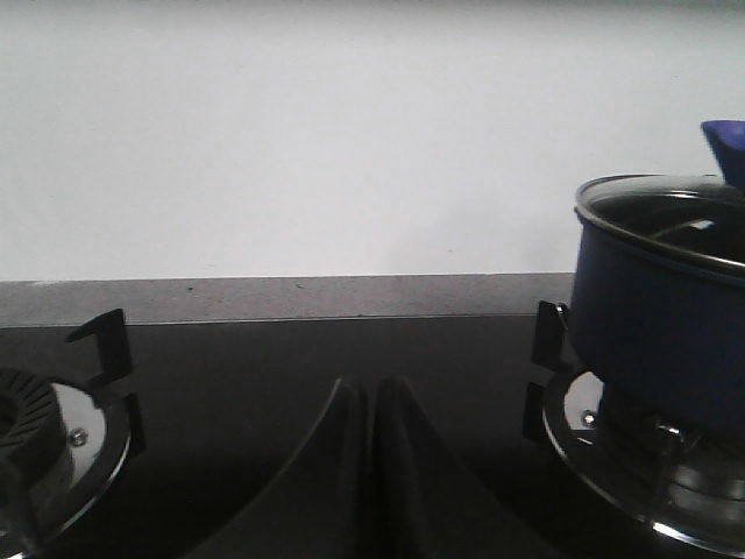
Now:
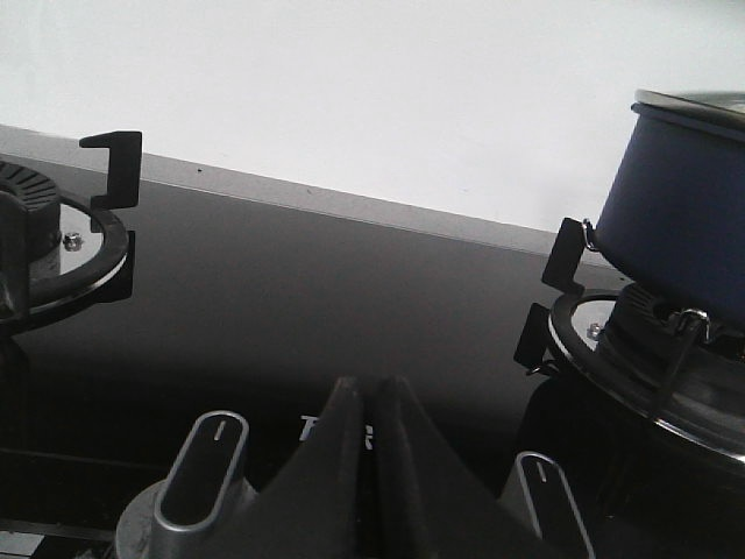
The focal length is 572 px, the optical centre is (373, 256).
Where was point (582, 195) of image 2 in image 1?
[565, 232]
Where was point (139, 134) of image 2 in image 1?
[119, 311]
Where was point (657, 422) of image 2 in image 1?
[653, 526]
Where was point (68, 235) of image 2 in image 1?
[72, 434]
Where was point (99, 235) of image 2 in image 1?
[102, 416]
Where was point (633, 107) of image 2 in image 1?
[578, 215]
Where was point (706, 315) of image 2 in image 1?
[677, 430]
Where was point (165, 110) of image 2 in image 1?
[148, 237]
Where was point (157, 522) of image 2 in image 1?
out of view
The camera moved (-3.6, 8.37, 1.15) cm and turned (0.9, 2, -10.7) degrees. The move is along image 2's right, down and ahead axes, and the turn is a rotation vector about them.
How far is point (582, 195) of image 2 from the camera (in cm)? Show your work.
In image 1: (565, 232)
Lens distortion: small
Without the rotation = (565, 232) rotated by (-0.9, -2, 10.7) degrees = (543, 275)
Parallax in y = 275 − 195 = 80 px
Pixels from centre = 275 − 256 = 19 px
Depth = (focal length × move down − pixels from centre × move ahead) / parallax = (572 × 8.37 − 19 × 1.15) / 80 = (4787.64 − 21.85) / 80 = 4765.79 / 80 = 59.6 cm
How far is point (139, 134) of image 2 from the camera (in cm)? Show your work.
In image 1: (119, 311)
Lens distortion: small
Without the rotation = (119, 311) rotated by (-0.9, -2, 10.7) degrees = (88, 270)
Parallax in y = 270 − 134 = 136 px
Pixels from centre = 270 − 256 = 14 px
Depth = (focal length × move down − pixels from centre × move ahead) / parallax = (572 × 8.37 − 14 × 1.15) / 136 = (4787.64 − 16.1) / 136 = 4771.54 / 136 = 35.1 cm
